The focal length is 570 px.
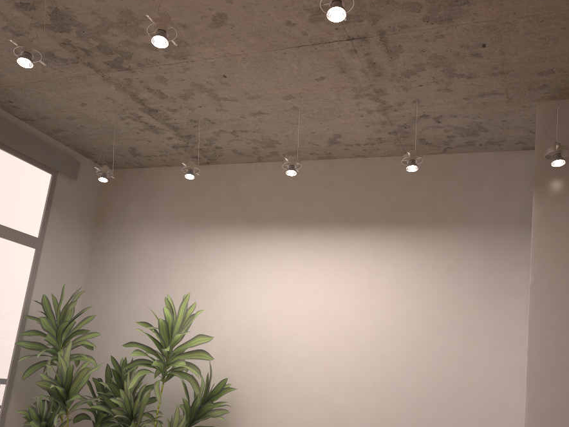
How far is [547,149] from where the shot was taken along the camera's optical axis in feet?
10.7

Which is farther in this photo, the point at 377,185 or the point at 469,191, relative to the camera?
the point at 377,185

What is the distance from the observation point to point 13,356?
467 cm

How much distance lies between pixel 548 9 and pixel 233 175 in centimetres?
299

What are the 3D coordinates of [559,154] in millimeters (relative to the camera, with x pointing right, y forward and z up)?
(1547, 3250, 331)

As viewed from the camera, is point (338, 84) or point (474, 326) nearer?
point (338, 84)

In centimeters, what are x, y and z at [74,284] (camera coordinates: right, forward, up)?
(-199, 534, -67)

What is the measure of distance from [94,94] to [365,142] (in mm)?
2038

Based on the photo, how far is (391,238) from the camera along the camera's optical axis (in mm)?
4396

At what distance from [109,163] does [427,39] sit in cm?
355

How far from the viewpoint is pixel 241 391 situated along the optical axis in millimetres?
4477

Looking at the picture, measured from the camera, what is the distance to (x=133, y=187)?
5593mm

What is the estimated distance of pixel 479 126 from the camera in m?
3.96

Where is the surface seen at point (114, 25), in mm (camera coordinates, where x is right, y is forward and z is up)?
(-970, 3364, 1069)

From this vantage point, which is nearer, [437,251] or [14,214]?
[437,251]

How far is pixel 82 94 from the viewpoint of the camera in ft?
14.0

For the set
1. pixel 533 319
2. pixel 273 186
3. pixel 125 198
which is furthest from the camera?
pixel 125 198

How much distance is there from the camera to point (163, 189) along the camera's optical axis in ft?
17.8

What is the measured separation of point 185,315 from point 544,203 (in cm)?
254

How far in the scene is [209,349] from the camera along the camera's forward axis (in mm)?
4709

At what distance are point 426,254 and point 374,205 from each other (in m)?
0.58

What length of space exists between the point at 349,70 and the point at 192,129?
1.59 metres

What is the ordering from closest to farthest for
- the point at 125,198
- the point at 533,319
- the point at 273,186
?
the point at 533,319 < the point at 273,186 < the point at 125,198
